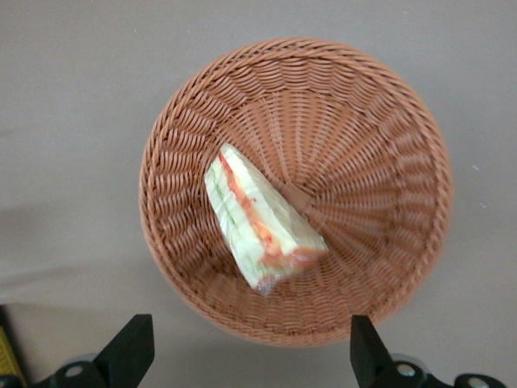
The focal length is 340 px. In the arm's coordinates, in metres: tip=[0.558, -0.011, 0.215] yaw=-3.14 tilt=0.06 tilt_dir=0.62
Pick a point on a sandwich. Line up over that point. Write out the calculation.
Sandwich: pixel (261, 220)
Spot straight below the gripper: (269, 255)
Error right in the picture ≈ -0.007 m
Error up in the picture ≈ 0.024 m
Picture right, in the arm's axes = (cos(yaw), sin(yaw)) = (cos(-3.14), sin(-3.14)) = (-1.000, -0.002)
Picture up, in the arm's axes = (-sin(yaw), cos(yaw)) = (0.002, -1.000)
Move = error right · picture right + error up · picture up = -0.007 · (-1.000, -0.002) + 0.024 · (0.002, -1.000) = (0.007, -0.024) m
Target = tip + move = (0.558, -0.011) + (0.007, -0.024) = (0.565, -0.035) m
Length of the move = √(0.007² + (-0.024)²) = 0.025 m
Lined up already (within 0.02 m)? 0.025 ≥ 0.02, so no
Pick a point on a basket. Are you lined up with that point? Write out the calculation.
Basket: pixel (390, 113)
Spot straight below the gripper: (269, 255)
Error right in the picture ≈ 0.109 m
Error up in the picture ≈ 0.111 m
Picture right, in the arm's axes = (cos(yaw), sin(yaw)) = (cos(-3.14), sin(-3.14)) = (-1.000, -0.002)
Picture up, in the arm's axes = (-sin(yaw), cos(yaw)) = (0.002, -1.000)
Move = error right · picture right + error up · picture up = 0.109 · (-1.000, -0.002) + 0.111 · (0.002, -1.000) = (-0.109, -0.111) m
Target = tip + move = (0.558, -0.011) + (-0.109, -0.111) = (0.449, -0.122) m
Length of the move = √((-0.109)² + (-0.111)²) = 0.156 m
Lined up (within 0.02 m)? 0.156 ≥ 0.02, so no
